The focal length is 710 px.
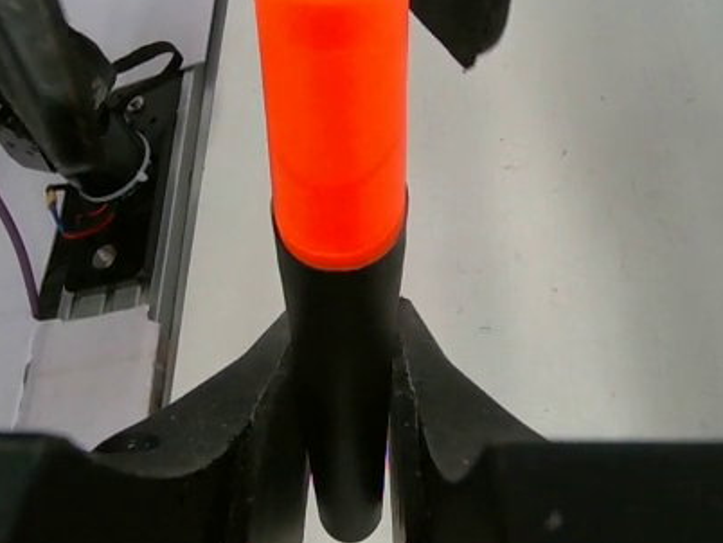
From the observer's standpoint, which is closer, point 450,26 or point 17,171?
point 450,26

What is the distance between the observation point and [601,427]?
1.163ft

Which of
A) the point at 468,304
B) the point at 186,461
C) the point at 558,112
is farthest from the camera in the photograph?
the point at 558,112

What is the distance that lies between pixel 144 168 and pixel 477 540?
21.24 inches

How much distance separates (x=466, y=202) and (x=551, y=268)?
0.239 ft

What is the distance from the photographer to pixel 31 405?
493mm

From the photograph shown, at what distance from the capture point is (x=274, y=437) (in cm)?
7.9

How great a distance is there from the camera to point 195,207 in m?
0.527

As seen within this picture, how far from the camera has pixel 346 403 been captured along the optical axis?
0.350 feet

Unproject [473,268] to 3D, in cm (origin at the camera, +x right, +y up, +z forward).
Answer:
(6.8, 0.2, 42.2)

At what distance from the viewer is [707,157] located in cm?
40.0

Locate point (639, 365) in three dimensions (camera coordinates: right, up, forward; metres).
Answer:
(0.144, -0.049, 0.362)

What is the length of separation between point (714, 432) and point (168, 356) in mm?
330

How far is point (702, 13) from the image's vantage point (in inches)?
17.61

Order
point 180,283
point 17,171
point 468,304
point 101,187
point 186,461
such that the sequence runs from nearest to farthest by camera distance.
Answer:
1. point 186,461
2. point 468,304
3. point 180,283
4. point 101,187
5. point 17,171

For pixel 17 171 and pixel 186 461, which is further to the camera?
pixel 17 171

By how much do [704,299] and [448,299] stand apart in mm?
139

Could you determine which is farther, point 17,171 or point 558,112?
point 17,171

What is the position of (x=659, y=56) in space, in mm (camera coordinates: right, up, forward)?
(194, 140, 444)

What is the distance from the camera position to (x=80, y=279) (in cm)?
52.5

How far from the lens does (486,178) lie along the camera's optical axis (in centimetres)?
44.8

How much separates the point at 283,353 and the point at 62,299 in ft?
1.541

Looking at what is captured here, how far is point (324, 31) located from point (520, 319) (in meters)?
0.351
